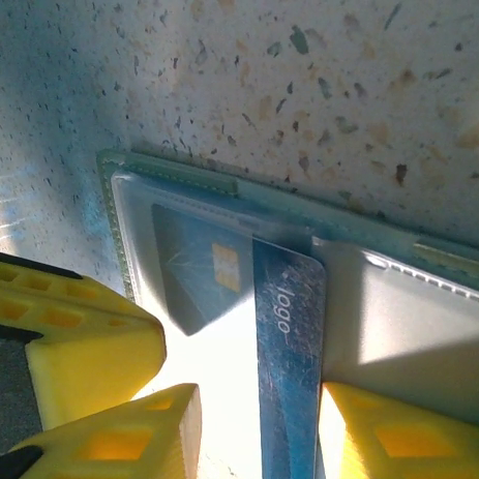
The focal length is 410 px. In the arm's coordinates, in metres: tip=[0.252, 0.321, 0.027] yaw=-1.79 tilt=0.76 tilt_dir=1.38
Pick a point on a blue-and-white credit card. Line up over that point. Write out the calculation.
Blue-and-white credit card: pixel (289, 351)
Where the gripper would land: (280, 385)
Error right in the image ≈ 0.002 m
Error up in the image ≈ 0.012 m
Image right, in the arm's axes = (cos(yaw), sin(yaw)) = (cos(-1.79), sin(-1.79)) = (-0.217, -0.976)
Image up, in the arm's axes = (-sin(yaw), cos(yaw)) = (0.976, -0.217)
Move = error right * image right + error up * image up = 0.002 * (-0.217, -0.976) + 0.012 * (0.976, -0.217) = (0.011, -0.005) m
New position = tip + move = (0.252, 0.321) + (0.011, -0.005) = (0.263, 0.316) m
Distance to move = sqrt(0.011^2 + (-0.005)^2) = 0.012 m
Lined up before moving (within 0.02 m)? 0.012 < 0.02, so yes
